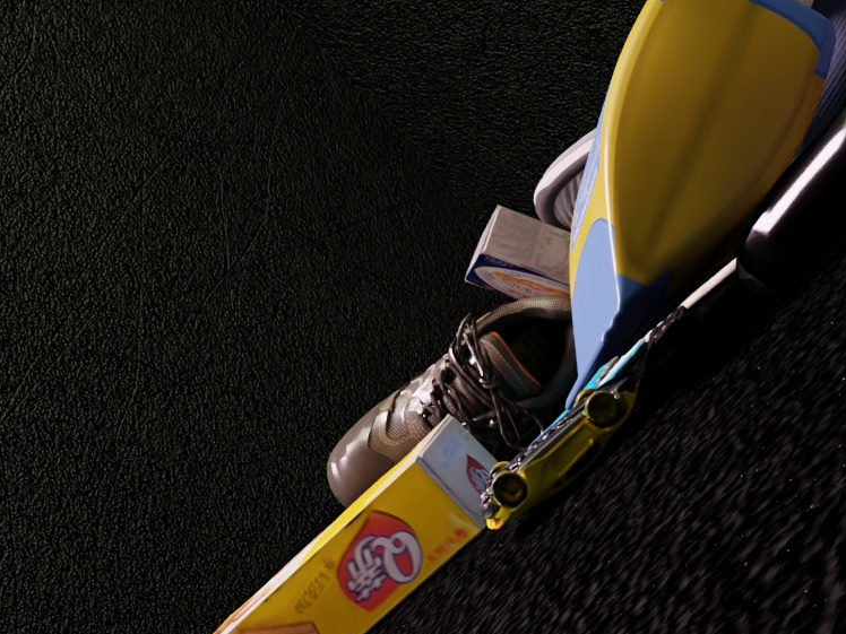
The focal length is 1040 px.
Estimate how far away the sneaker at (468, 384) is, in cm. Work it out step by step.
Edge pixels: (347, 506), (566, 298)
Actual size across the line of sight ~ 21.6 cm
Size in pixels = sqrt((566 - 347)**2 + (506 - 298)**2) = 302 px
Depth = focal length * actual size / size in pixels = 1040 * 21.6 / 302 = 74.4 cm
